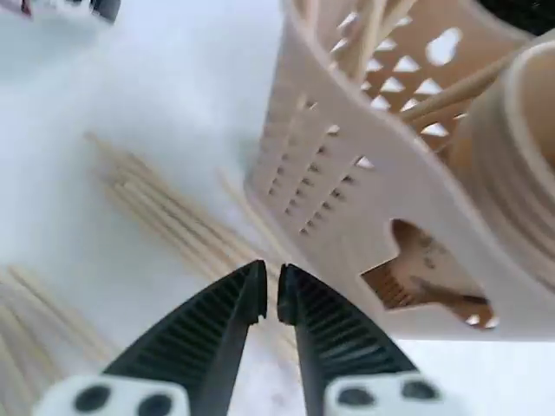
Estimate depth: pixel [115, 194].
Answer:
approximately 248 mm
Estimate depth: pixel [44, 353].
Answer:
approximately 209 mm
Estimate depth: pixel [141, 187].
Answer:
approximately 253 mm
